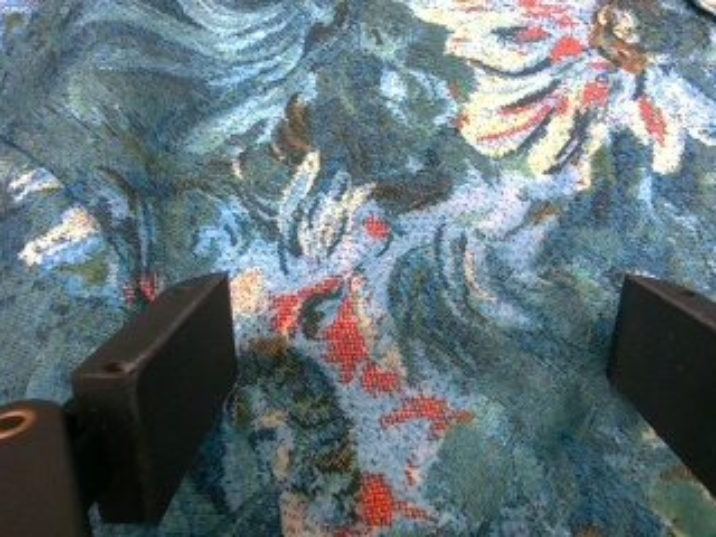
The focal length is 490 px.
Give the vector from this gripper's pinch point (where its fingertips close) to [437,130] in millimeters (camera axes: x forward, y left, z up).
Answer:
(7, -4, 40)

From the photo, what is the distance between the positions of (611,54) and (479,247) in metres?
0.09

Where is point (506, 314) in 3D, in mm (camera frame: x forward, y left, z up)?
(97, -30, -9)

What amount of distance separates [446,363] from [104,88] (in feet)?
0.35

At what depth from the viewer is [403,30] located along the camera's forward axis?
0.14m

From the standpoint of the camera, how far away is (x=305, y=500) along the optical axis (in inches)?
3.38

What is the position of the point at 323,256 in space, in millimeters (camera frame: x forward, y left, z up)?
(102, 7, 3)

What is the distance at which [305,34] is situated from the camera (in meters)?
0.14

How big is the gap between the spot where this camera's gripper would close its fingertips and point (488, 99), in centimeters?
5.4

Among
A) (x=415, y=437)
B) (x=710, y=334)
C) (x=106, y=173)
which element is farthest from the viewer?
(x=106, y=173)

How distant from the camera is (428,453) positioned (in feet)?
0.29

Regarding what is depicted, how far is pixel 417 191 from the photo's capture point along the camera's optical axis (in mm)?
109

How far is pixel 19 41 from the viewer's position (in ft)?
0.45

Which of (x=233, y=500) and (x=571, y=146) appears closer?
(x=233, y=500)

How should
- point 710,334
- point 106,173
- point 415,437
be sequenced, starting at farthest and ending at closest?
point 106,173, point 415,437, point 710,334

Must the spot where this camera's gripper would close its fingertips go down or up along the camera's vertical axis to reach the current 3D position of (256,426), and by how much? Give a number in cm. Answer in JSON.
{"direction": "down", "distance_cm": 2.3}

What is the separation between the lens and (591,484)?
0.278 ft

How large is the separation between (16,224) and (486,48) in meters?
0.12

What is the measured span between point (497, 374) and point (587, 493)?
25 millimetres

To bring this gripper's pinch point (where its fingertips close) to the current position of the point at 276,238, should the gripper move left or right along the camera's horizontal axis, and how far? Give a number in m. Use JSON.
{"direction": "left", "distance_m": 0.033}

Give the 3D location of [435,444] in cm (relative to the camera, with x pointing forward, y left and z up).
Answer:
(8.9, -1.4, -3.2)

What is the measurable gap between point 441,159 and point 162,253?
0.07 metres

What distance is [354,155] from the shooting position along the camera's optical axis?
115 mm

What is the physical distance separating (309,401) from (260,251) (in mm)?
33

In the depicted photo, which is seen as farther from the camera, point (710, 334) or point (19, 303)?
point (19, 303)

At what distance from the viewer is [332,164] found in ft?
0.37

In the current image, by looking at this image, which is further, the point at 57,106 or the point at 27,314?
the point at 57,106
